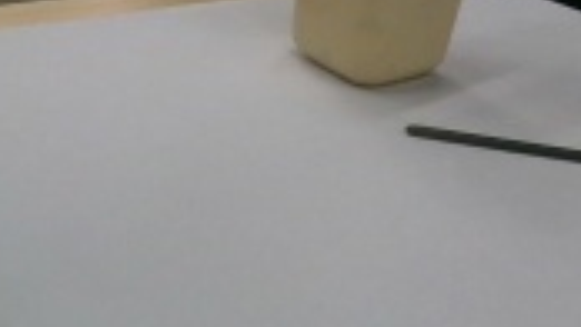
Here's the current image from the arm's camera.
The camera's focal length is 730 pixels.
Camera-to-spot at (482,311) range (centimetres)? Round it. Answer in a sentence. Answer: It's about 28 centimeters away.
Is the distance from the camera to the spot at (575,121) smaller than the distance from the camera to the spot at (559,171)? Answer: nope
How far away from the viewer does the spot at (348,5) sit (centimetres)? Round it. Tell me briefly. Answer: 43 centimeters.
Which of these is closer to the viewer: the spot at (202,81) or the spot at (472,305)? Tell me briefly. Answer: The spot at (472,305), I think.
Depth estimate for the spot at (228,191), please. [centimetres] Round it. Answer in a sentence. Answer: It's 33 centimeters away.
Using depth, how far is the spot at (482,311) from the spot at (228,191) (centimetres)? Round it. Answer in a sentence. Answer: I get 12 centimeters.
